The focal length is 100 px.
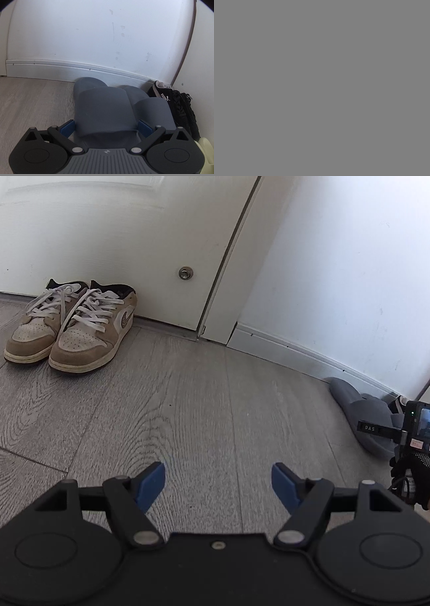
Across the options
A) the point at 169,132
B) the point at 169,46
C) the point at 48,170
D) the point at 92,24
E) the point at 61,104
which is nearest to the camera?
the point at 48,170

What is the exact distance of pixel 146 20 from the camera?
0.245m

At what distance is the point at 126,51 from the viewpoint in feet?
0.996

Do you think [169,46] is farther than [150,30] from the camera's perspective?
Yes

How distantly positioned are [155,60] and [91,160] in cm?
40.0

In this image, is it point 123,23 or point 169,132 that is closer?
point 169,132

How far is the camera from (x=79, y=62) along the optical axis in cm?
29.2

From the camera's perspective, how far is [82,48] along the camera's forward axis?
26.9 cm

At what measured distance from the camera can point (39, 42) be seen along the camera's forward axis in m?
0.220

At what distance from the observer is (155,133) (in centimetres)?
7.2

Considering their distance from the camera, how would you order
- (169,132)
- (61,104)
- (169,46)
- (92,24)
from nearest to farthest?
(169,132) < (61,104) < (92,24) < (169,46)

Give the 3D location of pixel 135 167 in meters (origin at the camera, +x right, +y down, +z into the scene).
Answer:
(0.015, 0.036, 0.041)

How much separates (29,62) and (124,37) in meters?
0.316

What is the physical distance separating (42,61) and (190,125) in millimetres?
503

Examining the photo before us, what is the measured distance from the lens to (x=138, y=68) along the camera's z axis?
1.148ft

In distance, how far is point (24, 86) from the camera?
0.678 feet

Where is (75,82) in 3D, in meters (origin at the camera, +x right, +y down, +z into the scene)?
(-0.096, -0.047, 0.298)

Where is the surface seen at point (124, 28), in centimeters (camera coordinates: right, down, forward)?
(5.6, -21.6, 25.5)

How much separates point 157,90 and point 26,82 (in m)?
0.410

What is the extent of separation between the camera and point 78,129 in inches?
4.48

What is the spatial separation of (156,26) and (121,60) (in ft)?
0.647

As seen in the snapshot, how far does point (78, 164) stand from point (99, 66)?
0.298 m
